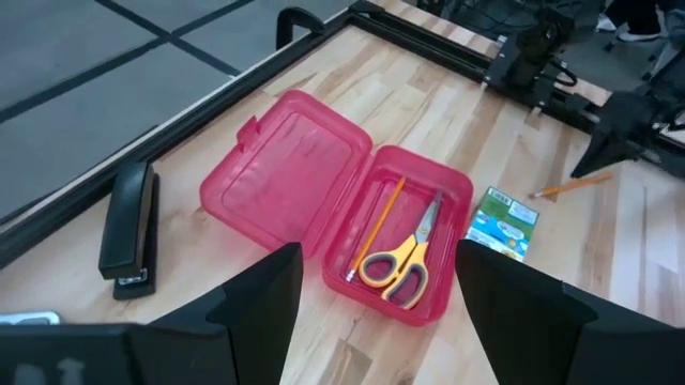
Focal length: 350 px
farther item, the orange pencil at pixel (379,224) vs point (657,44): Point (657,44).
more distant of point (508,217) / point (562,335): Point (508,217).
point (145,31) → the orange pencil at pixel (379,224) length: 223.2 cm.
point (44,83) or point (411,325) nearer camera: Point (411,325).
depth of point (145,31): 201.1 cm.
